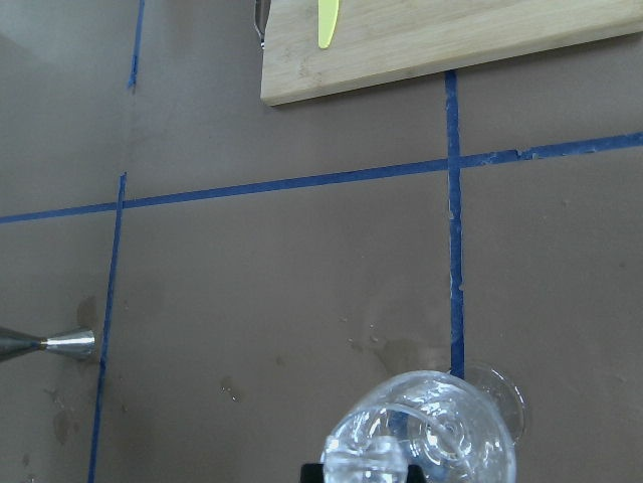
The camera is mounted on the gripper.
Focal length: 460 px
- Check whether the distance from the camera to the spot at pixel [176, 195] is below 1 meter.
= Yes.
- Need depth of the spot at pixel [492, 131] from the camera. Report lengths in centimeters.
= 37.6
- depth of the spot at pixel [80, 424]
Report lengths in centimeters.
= 53.5
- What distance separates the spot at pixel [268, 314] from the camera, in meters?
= 0.444
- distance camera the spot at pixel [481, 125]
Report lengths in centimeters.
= 38.1
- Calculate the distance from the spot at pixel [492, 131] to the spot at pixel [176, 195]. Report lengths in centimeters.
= 34.1
